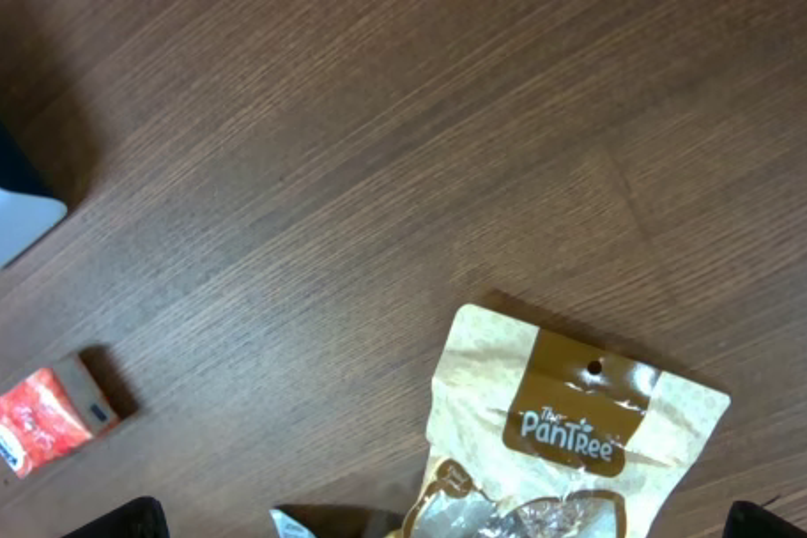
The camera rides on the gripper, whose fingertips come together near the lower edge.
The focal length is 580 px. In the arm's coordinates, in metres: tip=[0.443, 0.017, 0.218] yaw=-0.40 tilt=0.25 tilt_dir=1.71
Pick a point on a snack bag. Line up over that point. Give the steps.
Snack bag: at (568, 430)
Spot straight below the gripper: (499, 292)
Offset right in the image ~ 0.039 m
Offset up in the image ~ -0.068 m
Image right, in the arm's axes = (cos(yaw), sin(yaw)) = (cos(-0.40), sin(-0.40)) = (0.921, -0.389)
Image up, in the arm's axes = (-sin(yaw), cos(yaw)) = (0.389, 0.921)
Move = offset right * image right + offset up * image up = 0.039 * (0.921, -0.389) + (-0.068) * (0.389, 0.921) = (0.009, -0.078) m
New position = tip + move = (0.443, 0.017) + (0.009, -0.078) = (0.452, -0.061) m
Distance to move = sqrt(0.009**2 + (-0.078)**2) = 0.079 m
Lined up before the move (within 0.02 m)? 0.079 >= 0.02, so no
